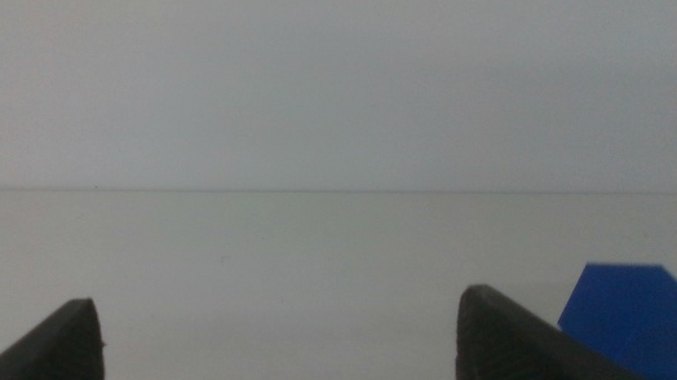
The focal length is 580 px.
What is the projected distance from the fingertips to the blue cube at (624,319) along the approach direction? Reply in plain English.
0.184 m ahead.

The blue cube at (624,319) - right of the hand or not? Yes or no?
yes

